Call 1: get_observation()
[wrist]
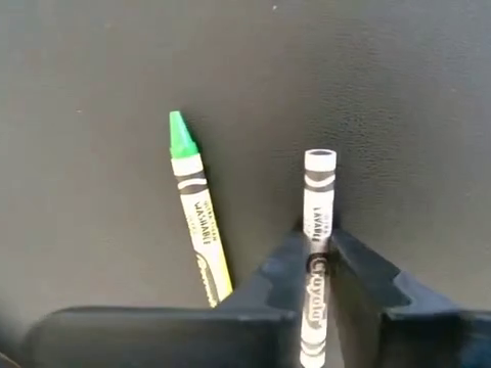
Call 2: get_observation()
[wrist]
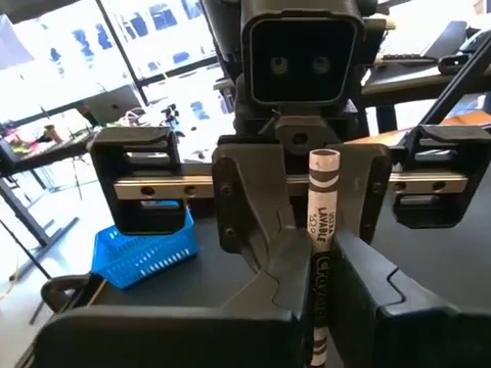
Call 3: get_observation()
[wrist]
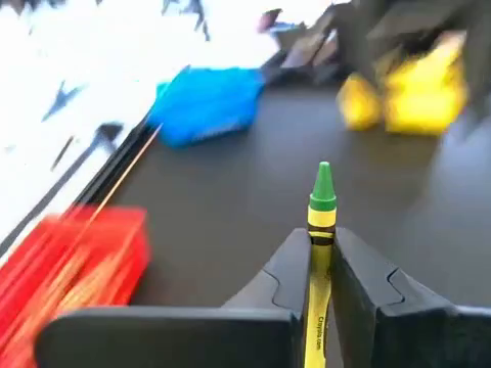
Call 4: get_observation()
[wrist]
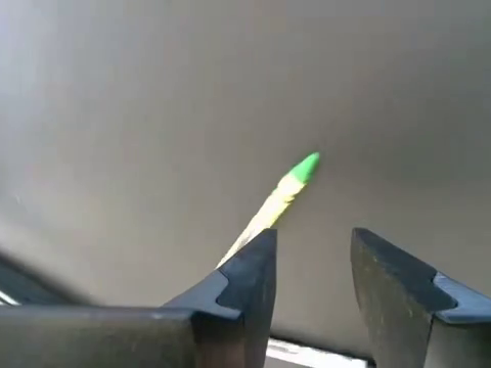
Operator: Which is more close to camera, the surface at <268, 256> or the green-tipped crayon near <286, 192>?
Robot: surface at <268, 256>
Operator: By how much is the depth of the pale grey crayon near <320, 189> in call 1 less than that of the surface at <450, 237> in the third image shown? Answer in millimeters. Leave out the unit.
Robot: 214
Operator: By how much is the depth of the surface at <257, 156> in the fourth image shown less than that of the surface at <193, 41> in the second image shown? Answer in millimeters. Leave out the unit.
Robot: 2760
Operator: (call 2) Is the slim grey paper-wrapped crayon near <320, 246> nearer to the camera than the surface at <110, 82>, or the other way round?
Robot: slim grey paper-wrapped crayon near <320, 246>
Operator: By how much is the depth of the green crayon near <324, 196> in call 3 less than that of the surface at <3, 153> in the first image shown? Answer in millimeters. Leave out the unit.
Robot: 31
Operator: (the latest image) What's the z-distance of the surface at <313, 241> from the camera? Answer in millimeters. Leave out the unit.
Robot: 152
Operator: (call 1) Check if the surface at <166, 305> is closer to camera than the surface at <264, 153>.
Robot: No.
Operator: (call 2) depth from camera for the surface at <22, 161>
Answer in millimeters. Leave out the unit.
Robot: 1992
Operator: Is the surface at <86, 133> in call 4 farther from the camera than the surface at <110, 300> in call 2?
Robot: No.
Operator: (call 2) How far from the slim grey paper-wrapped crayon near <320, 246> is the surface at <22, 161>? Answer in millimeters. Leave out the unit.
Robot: 2302
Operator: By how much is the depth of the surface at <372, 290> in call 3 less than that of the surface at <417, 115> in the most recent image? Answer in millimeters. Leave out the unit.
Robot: 54
